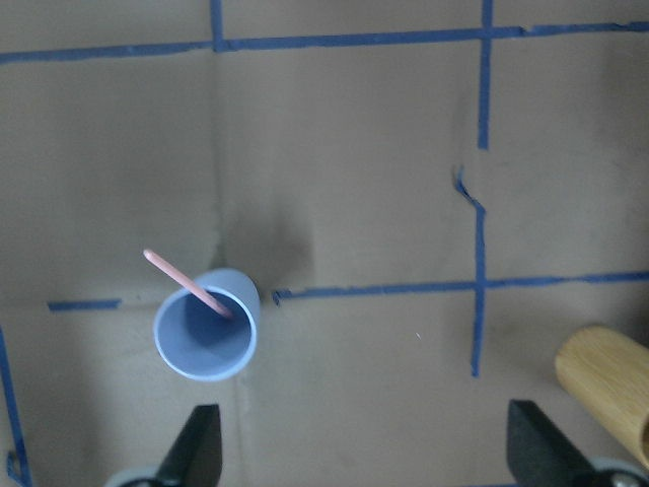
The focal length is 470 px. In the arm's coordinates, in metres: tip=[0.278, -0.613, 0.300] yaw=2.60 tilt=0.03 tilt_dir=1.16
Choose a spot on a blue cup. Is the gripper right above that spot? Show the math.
Blue cup: pixel (206, 345)
Spot straight below the gripper: (338, 264)
Offset right in the image ≈ -0.121 m
Offset up in the image ≈ -0.062 m
Image right, in the arm's axes = (cos(yaw), sin(yaw)) = (cos(2.60), sin(2.60)) = (-0.857, 0.516)
Image up, in the arm's axes = (-sin(yaw), cos(yaw)) = (-0.516, -0.857)
Move = offset right · image right + offset up · image up = -0.121 · (-0.857, 0.516) + (-0.062) · (-0.516, -0.857) = (0.136, -0.009) m
Goal = tip + move = (0.278, -0.613) + (0.136, -0.009) = (0.414, -0.622) m
Distance to move = √(0.136² + (-0.009)²) = 0.136 m
Lined up (within 0.02 m)? 0.136 ≥ 0.02, so no
